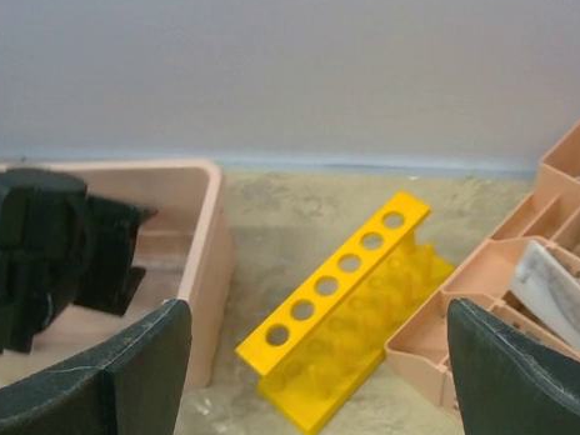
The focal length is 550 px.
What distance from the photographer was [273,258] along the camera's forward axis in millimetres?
638

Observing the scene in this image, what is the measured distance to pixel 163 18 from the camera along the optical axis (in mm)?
612

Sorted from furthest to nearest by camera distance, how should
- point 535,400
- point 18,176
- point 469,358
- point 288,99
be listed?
point 288,99
point 18,176
point 469,358
point 535,400

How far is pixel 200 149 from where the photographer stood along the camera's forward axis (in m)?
0.769

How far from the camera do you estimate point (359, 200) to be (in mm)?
669

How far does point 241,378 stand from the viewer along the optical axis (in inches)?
21.72

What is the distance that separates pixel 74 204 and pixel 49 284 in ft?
0.207

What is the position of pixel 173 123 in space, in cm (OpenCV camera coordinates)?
(-15.3, -12.4, 73.8)

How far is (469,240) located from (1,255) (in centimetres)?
45.6

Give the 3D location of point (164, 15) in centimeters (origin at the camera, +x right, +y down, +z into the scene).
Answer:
(-13.5, -21.7, 61.0)

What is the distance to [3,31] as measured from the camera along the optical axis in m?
0.678

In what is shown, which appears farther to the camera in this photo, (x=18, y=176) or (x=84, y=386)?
(x=18, y=176)

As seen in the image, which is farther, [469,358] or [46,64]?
[46,64]

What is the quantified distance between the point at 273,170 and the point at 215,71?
147 mm

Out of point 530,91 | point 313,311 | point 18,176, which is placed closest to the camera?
point 18,176

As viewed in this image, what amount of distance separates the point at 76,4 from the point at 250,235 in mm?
318

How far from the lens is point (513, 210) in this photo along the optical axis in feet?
1.840

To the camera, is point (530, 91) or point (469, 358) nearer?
point (469, 358)

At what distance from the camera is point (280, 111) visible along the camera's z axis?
2.239 feet

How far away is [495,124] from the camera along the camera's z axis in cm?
62.3

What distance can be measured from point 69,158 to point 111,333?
35.3 cm

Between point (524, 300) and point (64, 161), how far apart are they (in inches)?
27.23

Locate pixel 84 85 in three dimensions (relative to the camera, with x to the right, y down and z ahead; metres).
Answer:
(-0.261, -0.167, 0.721)
